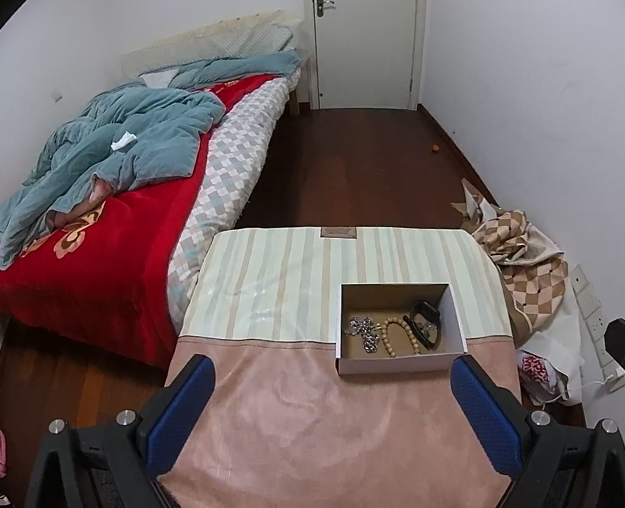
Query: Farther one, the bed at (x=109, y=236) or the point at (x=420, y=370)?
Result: bed at (x=109, y=236)
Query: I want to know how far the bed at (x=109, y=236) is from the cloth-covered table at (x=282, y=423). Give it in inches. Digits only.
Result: 22.5
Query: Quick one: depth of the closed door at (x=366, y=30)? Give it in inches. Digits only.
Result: 67.1
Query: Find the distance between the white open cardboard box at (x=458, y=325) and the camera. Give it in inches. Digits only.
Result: 14.4
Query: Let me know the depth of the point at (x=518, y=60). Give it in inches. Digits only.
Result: 30.6
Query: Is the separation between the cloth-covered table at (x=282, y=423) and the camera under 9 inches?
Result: Nope
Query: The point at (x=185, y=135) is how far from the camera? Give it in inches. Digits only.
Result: 30.3
